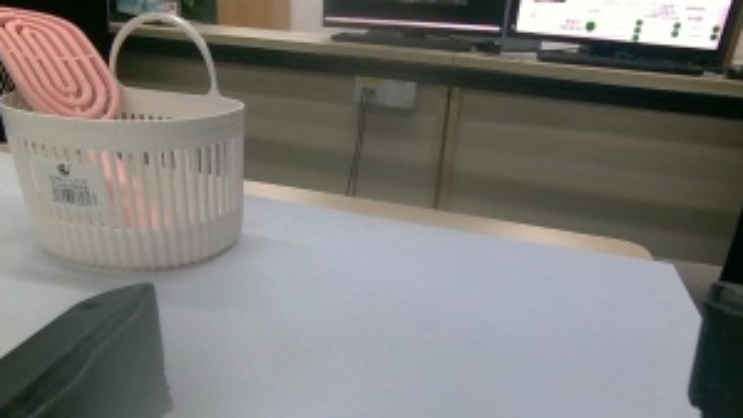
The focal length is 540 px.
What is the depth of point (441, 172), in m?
1.588
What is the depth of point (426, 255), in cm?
41.3
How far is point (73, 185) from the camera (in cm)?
32.9
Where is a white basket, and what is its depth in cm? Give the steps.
Location: (130, 180)
Edge pixels: (22, 181), (241, 117)
Span in pixels = sqrt((241 - 22)^2 + (181 - 117)^2) = 228 px
Real span: about 14.5 cm
Distance = focal length * real span / span in pixels = 540 * 14.5 / 228 = 34.3 cm
